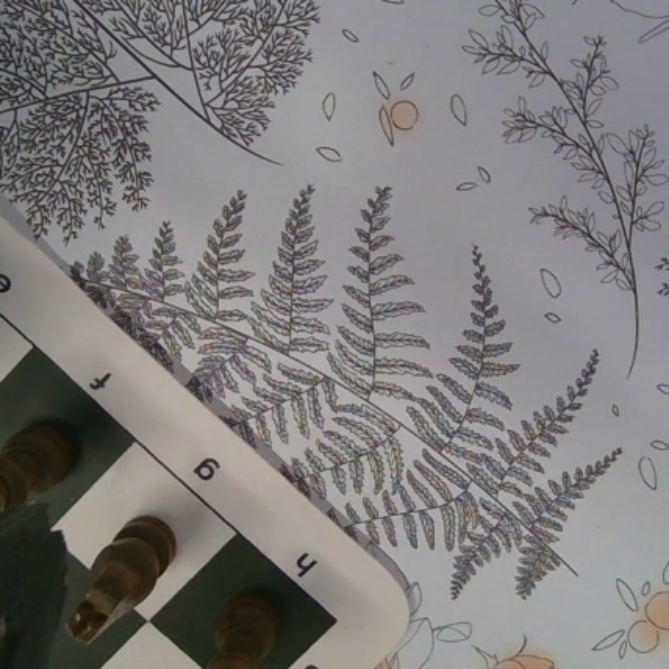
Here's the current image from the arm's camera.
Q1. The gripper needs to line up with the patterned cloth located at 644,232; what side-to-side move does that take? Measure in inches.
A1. From here, 2.7 inches right.

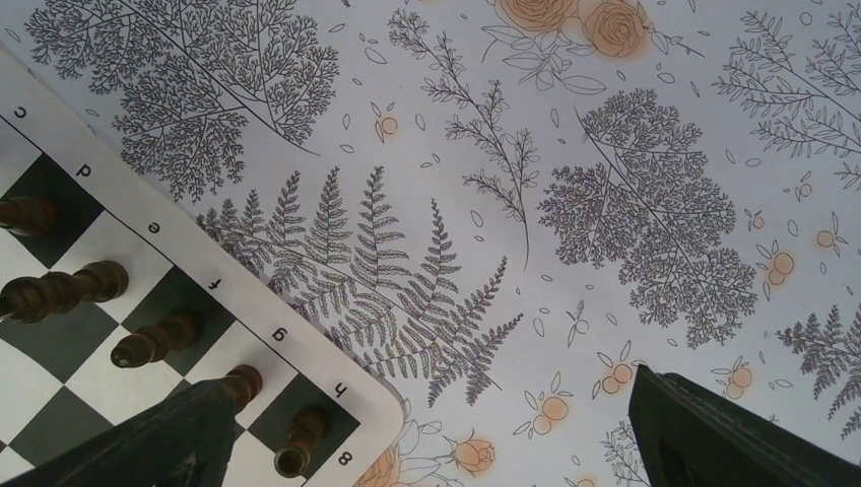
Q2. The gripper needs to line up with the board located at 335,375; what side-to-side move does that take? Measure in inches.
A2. From here, 1.9 inches left.

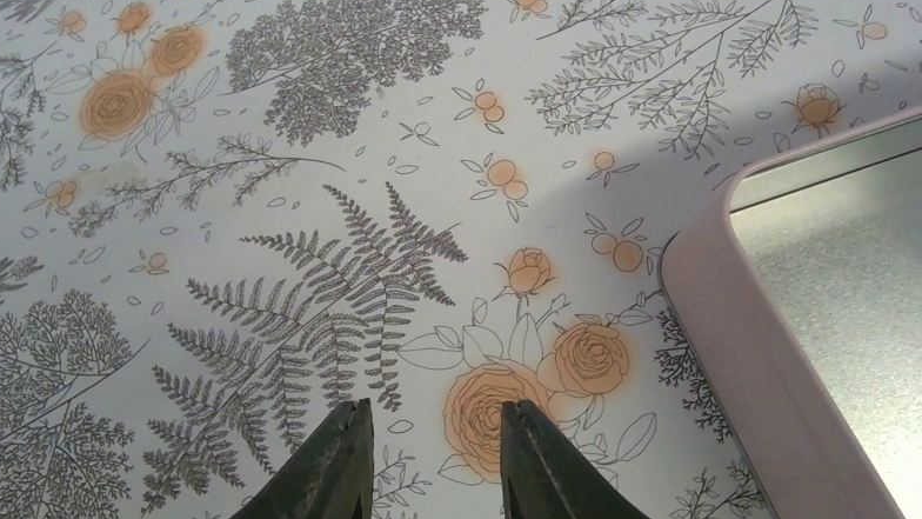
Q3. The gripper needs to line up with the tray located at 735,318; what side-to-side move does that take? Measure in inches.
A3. From here, 3.5 inches right.

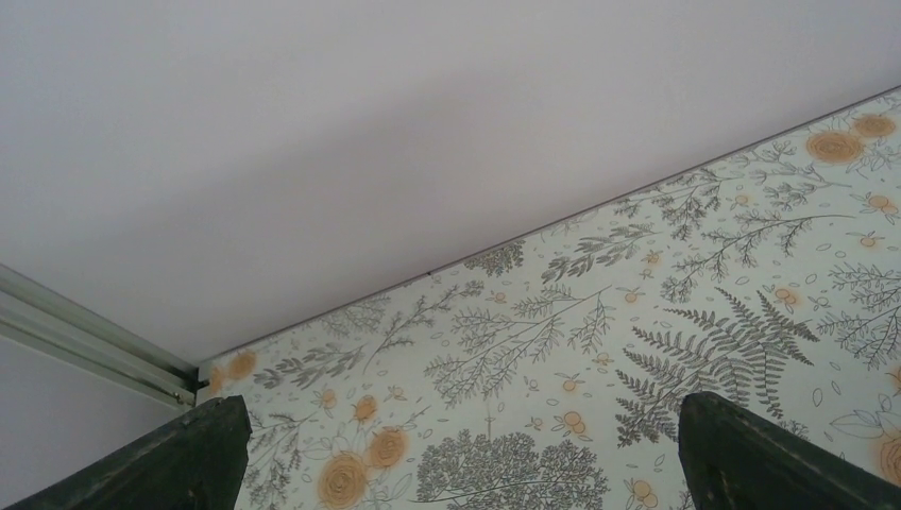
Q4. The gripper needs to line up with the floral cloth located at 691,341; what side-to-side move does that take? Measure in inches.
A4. From here, 6.7 inches right.

